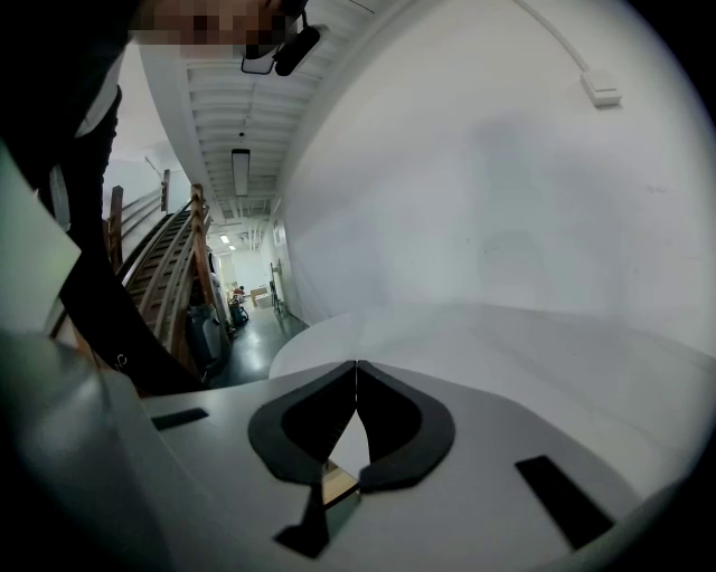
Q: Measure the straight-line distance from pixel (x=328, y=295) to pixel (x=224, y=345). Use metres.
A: roughly 1.59 m
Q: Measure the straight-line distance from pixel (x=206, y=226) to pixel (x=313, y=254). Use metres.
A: roughly 2.60 m
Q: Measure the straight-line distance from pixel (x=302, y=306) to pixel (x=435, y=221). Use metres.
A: roughly 2.16 m
